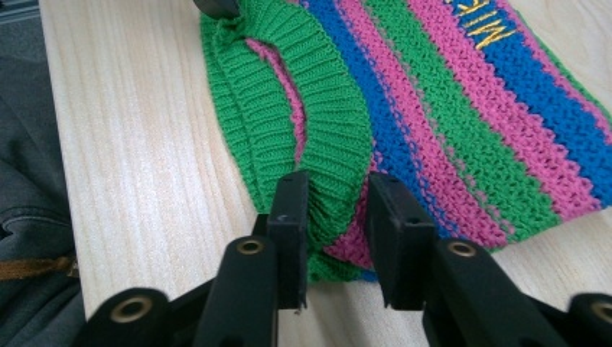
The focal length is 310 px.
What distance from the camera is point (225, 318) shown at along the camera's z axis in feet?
0.161

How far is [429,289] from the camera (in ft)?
0.226

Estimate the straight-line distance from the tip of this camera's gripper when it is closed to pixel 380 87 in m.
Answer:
0.043

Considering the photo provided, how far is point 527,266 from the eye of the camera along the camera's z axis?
0.377 feet

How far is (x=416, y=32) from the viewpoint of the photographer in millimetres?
130

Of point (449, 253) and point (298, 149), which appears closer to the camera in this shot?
point (449, 253)

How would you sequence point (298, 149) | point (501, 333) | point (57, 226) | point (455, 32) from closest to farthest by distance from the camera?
1. point (501, 333)
2. point (298, 149)
3. point (455, 32)
4. point (57, 226)

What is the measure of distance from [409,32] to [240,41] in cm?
7.3

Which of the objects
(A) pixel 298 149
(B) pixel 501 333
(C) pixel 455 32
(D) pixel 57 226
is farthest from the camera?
(D) pixel 57 226

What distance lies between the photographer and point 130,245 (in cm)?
11.3

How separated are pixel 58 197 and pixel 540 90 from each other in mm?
282

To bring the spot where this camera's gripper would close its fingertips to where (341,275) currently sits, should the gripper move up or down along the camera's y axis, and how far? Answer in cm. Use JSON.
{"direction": "down", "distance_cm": 2.7}

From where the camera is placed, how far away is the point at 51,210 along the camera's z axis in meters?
0.211

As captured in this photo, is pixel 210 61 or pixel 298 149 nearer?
pixel 298 149

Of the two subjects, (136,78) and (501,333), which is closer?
(501,333)

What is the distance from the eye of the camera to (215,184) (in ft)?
0.402

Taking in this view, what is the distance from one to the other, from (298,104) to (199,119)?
0.140 ft

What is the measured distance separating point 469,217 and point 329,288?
5.2 cm

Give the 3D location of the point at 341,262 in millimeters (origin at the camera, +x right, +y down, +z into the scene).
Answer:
(11, 26, 92)

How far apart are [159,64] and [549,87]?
0.154 meters

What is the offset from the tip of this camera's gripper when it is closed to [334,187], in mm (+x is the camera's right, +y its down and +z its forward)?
(0, -2, -20)

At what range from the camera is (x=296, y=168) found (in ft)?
0.324

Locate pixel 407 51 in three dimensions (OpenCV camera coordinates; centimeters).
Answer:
(4.2, -5.0, 12.7)

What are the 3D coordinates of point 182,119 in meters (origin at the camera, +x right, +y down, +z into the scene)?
(-0.052, -0.023, 0.133)

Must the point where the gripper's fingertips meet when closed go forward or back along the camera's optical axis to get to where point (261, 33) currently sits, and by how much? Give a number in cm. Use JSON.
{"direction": "forward", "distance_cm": 2.3}

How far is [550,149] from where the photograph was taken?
10.0cm

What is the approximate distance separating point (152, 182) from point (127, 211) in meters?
0.014
